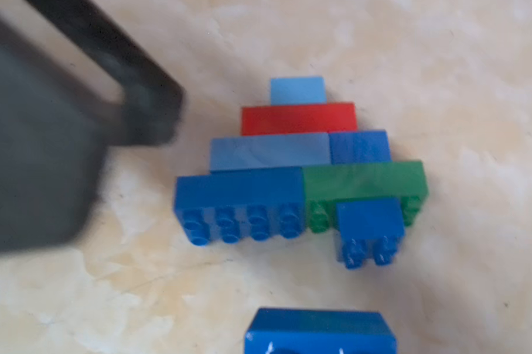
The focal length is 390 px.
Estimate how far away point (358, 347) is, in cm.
8.3
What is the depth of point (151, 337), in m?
0.197
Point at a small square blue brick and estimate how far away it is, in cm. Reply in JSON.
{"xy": [290, 90], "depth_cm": 22.9}
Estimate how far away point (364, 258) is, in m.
0.207
